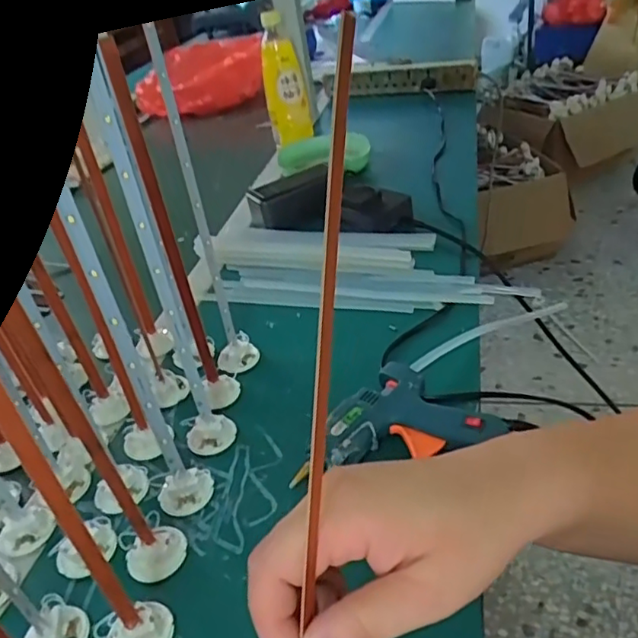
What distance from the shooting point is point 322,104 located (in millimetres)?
1059

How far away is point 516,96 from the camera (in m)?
1.849

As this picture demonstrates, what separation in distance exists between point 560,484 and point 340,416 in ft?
0.662

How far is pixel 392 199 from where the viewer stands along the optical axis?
0.694 m

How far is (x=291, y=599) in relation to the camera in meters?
0.229

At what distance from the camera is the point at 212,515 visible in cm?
42.1

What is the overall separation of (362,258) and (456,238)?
0.111 m

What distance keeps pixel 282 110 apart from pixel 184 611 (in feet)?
2.363

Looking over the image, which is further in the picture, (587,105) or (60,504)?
(587,105)

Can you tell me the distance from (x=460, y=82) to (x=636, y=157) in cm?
134.0

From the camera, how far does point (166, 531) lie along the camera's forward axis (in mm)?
404

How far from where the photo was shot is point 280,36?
846 millimetres

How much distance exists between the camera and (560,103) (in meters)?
1.863

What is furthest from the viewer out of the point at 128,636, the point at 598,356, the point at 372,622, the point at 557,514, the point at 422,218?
the point at 598,356

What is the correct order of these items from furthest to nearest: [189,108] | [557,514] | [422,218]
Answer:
[189,108] > [422,218] > [557,514]

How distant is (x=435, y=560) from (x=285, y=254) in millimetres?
474

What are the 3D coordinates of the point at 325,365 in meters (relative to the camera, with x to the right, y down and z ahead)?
(0.002, 0.016, 0.198)

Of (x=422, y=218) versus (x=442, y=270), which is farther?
(x=422, y=218)

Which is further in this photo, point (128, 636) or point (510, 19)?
point (510, 19)

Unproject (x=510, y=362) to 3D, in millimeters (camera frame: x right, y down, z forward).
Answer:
(503, 113, 1559)

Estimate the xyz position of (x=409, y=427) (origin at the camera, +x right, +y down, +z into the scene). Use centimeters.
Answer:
(6.7, 8.0, 43.8)

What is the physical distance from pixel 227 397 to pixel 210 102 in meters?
0.821

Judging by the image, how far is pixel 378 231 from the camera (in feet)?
2.231
